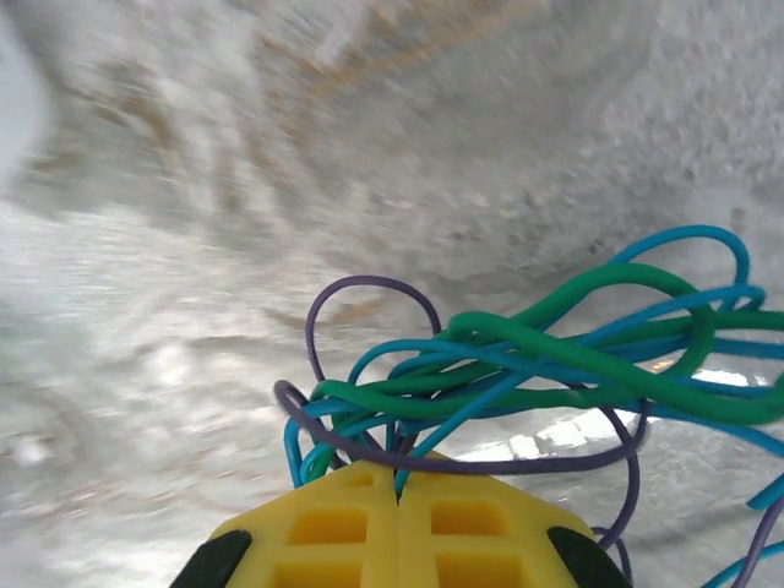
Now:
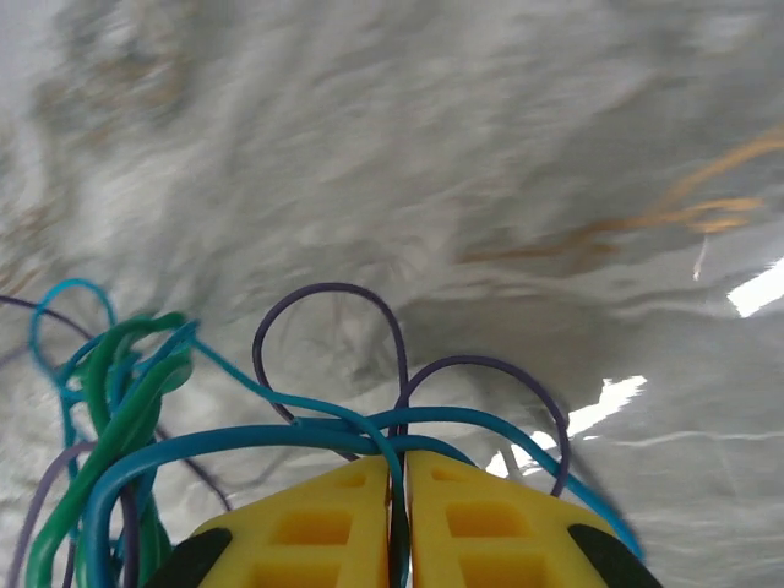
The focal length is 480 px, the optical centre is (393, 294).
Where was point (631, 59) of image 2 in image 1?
out of view
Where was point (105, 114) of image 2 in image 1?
out of view
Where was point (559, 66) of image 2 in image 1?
out of view
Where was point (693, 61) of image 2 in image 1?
out of view
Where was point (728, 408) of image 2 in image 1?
out of view
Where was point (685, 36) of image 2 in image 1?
out of view
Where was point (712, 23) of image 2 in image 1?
out of view
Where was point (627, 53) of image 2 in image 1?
out of view
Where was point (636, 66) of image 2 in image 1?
out of view
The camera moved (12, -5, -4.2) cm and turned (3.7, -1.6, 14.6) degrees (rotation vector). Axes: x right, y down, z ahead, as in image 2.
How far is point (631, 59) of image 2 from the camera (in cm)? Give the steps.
In image 1: out of view, so can't triangulate
Estimated depth ~ 7.4 cm
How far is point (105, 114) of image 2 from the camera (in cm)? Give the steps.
In image 1: out of view, so can't triangulate
Estimated depth ~ 11.0 cm
